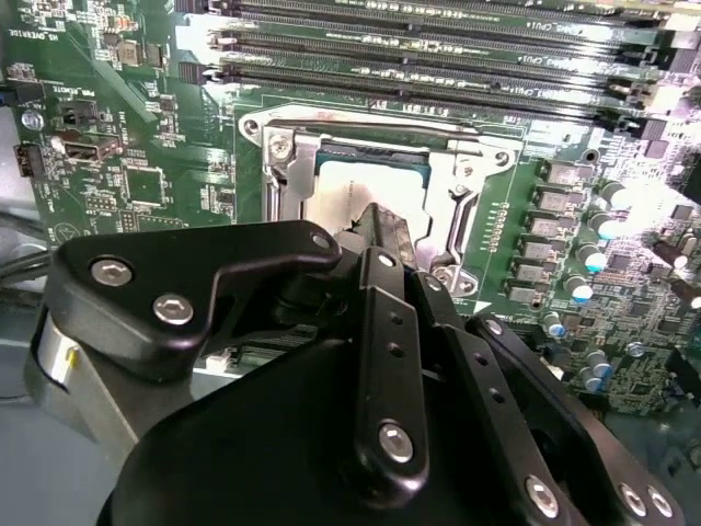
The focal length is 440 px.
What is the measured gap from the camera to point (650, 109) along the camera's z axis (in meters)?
0.134

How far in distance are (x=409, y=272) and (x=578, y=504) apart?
2.65 inches

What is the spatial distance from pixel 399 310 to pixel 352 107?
8.9 centimetres

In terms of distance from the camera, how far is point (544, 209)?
0.531 feet

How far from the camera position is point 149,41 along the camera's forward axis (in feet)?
0.499

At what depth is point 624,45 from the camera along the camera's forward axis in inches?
5.41

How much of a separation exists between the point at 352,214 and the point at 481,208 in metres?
0.051

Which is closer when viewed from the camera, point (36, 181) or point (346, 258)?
point (346, 258)

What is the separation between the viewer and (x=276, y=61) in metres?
0.149

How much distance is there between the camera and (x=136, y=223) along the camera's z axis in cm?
18.8

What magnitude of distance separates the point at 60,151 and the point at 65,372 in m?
0.123

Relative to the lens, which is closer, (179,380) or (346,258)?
(179,380)

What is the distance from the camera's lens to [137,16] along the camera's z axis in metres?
0.149

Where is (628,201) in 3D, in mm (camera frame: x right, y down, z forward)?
(101, -22, 156)

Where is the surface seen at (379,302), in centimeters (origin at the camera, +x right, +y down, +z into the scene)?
(0.7, 0.9, 9.4)

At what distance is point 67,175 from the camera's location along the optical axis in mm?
180

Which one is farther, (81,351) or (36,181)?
(36,181)

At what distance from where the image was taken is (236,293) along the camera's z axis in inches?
3.58

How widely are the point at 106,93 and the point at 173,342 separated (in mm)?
138

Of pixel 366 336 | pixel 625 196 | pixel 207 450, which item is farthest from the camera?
pixel 625 196

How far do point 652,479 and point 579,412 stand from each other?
0.017 metres

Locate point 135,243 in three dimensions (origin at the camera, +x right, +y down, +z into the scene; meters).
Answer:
(-0.040, -0.003, 0.080)

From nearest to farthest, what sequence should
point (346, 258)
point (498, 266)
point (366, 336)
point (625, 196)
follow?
point (366, 336) < point (346, 258) < point (625, 196) < point (498, 266)
